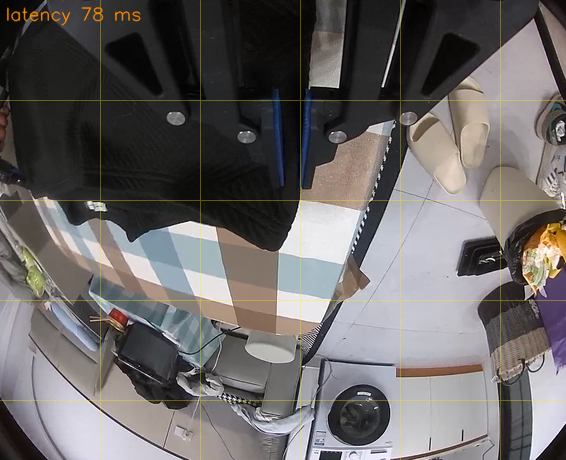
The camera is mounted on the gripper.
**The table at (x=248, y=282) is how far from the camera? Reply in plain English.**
The distance between the lens and the table at (x=248, y=282) is 328 millimetres.

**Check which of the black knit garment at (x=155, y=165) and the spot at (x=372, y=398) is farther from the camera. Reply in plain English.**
Checking the black knit garment at (x=155, y=165) against the spot at (x=372, y=398), the farther from the camera turns out to be the spot at (x=372, y=398).

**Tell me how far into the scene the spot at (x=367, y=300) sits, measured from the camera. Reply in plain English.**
The range from the camera to the spot at (x=367, y=300) is 1228 millimetres.

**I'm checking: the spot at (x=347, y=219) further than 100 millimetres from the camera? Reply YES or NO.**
YES

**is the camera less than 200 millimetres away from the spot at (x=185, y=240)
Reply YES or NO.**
NO

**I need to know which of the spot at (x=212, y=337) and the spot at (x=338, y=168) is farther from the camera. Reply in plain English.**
As for the spot at (x=212, y=337) and the spot at (x=338, y=168), the farther away is the spot at (x=212, y=337).

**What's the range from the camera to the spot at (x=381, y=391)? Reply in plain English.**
As far as I can tell, the spot at (x=381, y=391) is 1600 millimetres from the camera.

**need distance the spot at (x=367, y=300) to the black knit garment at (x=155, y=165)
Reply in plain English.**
Measured point to point, the spot at (x=367, y=300) and the black knit garment at (x=155, y=165) are 1289 millimetres apart.

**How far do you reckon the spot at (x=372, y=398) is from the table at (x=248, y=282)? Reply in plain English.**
Going straight from the spot at (x=372, y=398) to the table at (x=248, y=282) covers 2015 millimetres.

